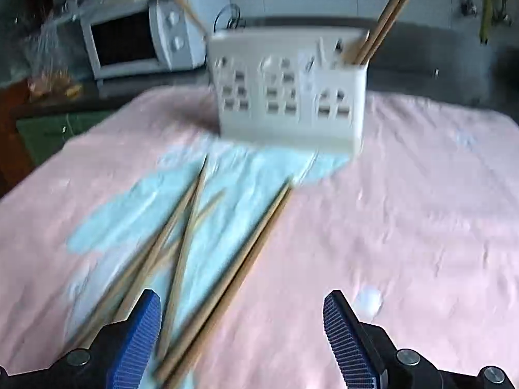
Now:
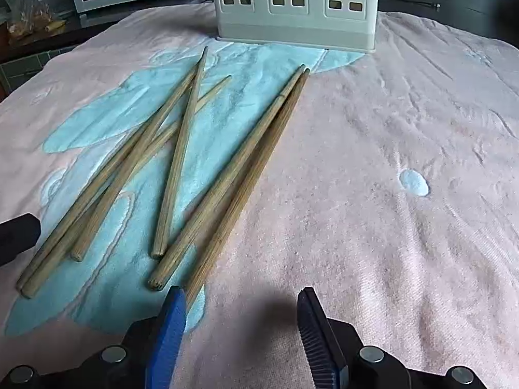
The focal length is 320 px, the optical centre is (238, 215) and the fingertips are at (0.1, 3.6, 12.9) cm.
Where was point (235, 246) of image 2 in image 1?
[217, 354]
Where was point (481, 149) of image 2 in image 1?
[442, 258]
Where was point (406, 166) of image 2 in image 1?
[364, 285]
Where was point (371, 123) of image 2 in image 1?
[342, 240]
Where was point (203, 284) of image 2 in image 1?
[192, 382]
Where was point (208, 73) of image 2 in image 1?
[208, 185]
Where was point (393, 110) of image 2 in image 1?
[364, 224]
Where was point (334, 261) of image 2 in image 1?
[288, 370]
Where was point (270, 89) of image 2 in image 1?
[259, 206]
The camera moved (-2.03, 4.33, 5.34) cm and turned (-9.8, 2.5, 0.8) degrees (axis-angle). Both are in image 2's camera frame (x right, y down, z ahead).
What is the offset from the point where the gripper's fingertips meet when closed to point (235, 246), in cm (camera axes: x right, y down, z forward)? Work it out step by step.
Match in image 1: (217, 354)
Lens distortion: too large to triangulate
Depth by eye ≈ 15.6 cm
Right of the camera = (x − centre x) × depth / focal length = (235 − 238) × 15.6 / 320 = -0.1 cm
Down from the camera = (y − centre y) × depth / focal length = (246 − 215) × 15.6 / 320 = 1.5 cm
From the fingertips = (right, down, depth) − fingertips = (-0.1, 1.5, 15.6) − (0.1, 3.6, 12.9) = (-0.2, -2.1, 2.7) cm
Would the fingertips close on that exact spot? no
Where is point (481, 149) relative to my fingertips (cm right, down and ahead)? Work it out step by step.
Match in image 1: (442, 258)
Lens distortion: too large to triangulate
Depth by eye ≈ 18.2 cm
Right of the camera ≈ 18.0 cm
Down from the camera ≈ -4.9 cm
From the fingertips = (right, down, depth) − fingertips = (18.0, -4.9, 18.2) − (0.1, 3.6, 12.9) = (17.9, -8.5, 5.3) cm
Would the fingertips close on that exact spot? no
